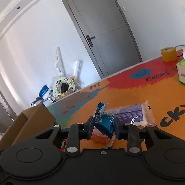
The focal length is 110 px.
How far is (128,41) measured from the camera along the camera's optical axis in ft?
5.457

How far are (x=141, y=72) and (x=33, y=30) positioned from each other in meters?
2.122

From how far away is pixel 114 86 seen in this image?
0.405 m

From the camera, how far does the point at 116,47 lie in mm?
1729

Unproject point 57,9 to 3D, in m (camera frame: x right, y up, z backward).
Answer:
(-0.681, 1.499, -1.416)

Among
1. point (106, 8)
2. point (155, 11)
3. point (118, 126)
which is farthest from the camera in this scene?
point (106, 8)

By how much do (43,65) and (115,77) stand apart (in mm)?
1822

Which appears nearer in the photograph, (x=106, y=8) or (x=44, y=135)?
(x=44, y=135)

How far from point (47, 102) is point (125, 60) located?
1.716 meters

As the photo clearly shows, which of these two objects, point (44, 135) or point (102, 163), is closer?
point (102, 163)

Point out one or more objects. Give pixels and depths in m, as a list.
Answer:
- blue foil packet (105,122): 0.124 m
- colourful tabletop (129,94): 0.313 m

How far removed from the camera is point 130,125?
0.302 ft

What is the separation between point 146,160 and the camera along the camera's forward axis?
0.043m

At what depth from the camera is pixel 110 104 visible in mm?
317

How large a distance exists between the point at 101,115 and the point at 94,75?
185.3 cm

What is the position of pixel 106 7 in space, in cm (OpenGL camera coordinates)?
(19.8, 148.2, -140.6)

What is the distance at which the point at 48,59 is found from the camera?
1.832 m

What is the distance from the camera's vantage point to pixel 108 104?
323mm
